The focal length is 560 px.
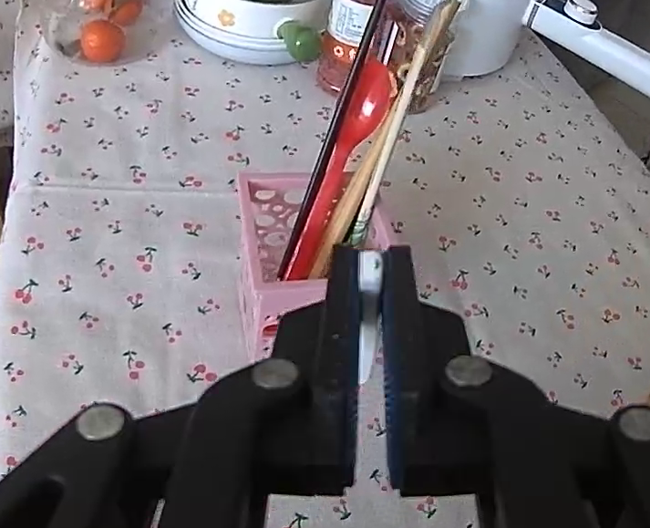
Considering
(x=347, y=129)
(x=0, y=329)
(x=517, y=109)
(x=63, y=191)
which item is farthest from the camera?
(x=517, y=109)

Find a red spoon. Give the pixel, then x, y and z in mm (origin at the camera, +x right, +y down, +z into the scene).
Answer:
(358, 123), at (18, -74, 288)

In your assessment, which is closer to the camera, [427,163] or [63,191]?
[63,191]

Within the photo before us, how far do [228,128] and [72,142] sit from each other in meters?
0.132

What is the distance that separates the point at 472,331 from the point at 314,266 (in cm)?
13.4

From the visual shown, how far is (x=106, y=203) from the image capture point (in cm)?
38.4

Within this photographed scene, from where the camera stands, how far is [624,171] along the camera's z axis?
1.694 ft

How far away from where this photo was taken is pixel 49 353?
313 millimetres

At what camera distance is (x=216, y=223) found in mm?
395

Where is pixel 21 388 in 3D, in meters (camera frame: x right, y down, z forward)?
(-0.178, 0.084, 0.295)

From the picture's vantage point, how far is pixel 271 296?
264 mm

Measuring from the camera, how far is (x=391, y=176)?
458 mm

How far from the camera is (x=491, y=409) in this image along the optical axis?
0.250 feet

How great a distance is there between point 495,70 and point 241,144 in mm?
318

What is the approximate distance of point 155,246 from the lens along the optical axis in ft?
1.224

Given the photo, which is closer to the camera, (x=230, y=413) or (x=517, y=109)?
(x=230, y=413)

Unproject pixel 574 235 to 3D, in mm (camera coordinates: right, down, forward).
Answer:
(214, -17, 453)

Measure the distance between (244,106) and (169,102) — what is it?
0.220 feet
